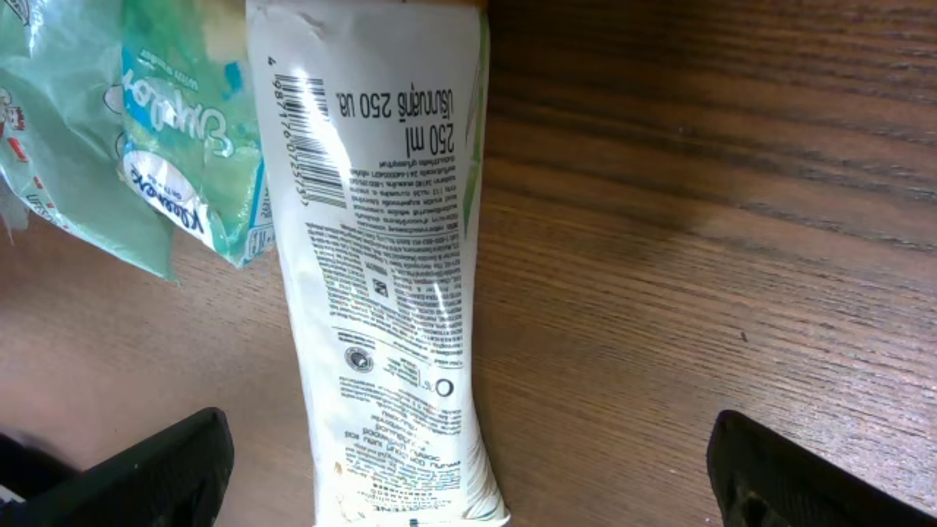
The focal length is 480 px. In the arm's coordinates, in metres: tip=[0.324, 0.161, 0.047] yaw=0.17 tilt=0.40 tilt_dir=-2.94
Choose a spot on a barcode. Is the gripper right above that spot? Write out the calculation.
Barcode: pixel (303, 110)
Spot straight below the gripper: (536, 308)
Error right in the picture ≈ -0.034 m
Error up in the picture ≈ 0.061 m
Picture right, in the arm's axes = (cos(yaw), sin(yaw)) = (cos(0.17), sin(0.17)) = (0.986, 0.169)
Picture up, in the arm's axes = (-sin(yaw), cos(yaw)) = (-0.169, 0.986)
Move = error right × picture right + error up × picture up = -0.034 × (0.986, 0.169) + 0.061 × (-0.169, 0.986) = (-0.044, 0.054) m
Goal = tip + move = (0.324, 0.161) + (-0.044, 0.054) = (0.280, 0.215) m
Length of the move = √((-0.044)² + 0.054²) = 0.070 m
Lined up (within 0.02 m)? 0.070 ≥ 0.02, so no
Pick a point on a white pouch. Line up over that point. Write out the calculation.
White pouch: pixel (369, 66)
Spot straight below the gripper: (536, 308)
Error right in the picture ≈ -0.021 m
Error up in the picture ≈ 0.068 m
Picture right, in the arm's axes = (cos(yaw), sin(yaw)) = (cos(0.17), sin(0.17)) = (0.986, 0.169)
Picture up, in the arm's axes = (-sin(yaw), cos(yaw)) = (-0.169, 0.986)
Move = error right × picture right + error up × picture up = -0.021 × (0.986, 0.169) + 0.068 × (-0.169, 0.986) = (-0.032, 0.063) m
Goal = tip + move = (0.324, 0.161) + (-0.032, 0.063) = (0.292, 0.224) m
Length of the move = √((-0.032)² + 0.063²) = 0.071 m
Already lined up (within 0.02 m)? 0.071 ≥ 0.02, so no
